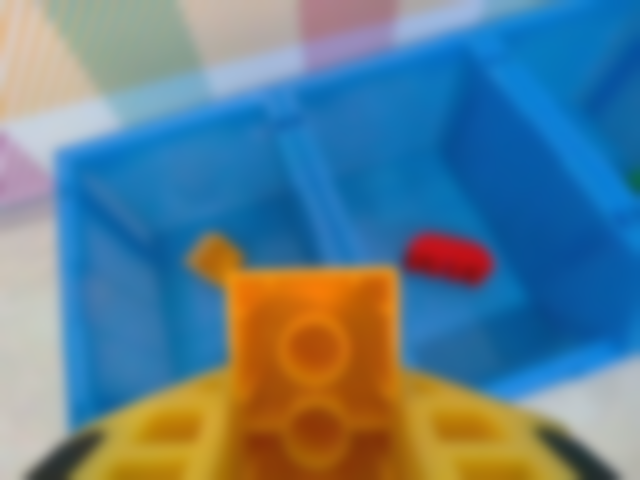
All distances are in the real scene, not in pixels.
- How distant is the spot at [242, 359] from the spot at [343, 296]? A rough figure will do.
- 2 cm
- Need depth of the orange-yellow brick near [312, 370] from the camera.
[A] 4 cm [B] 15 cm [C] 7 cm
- C
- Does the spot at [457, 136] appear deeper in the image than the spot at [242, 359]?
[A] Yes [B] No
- A
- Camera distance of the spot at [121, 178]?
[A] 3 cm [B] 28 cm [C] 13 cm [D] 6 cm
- B
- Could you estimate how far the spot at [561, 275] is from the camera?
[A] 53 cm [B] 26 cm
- B
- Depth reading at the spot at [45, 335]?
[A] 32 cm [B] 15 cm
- A
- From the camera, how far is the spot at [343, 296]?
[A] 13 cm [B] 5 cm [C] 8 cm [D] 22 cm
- C
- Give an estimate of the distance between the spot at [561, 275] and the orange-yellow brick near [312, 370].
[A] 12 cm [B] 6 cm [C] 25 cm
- C
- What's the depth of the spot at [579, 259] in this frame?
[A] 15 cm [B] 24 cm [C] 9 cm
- B
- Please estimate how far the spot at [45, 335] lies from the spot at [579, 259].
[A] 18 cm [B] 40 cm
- B
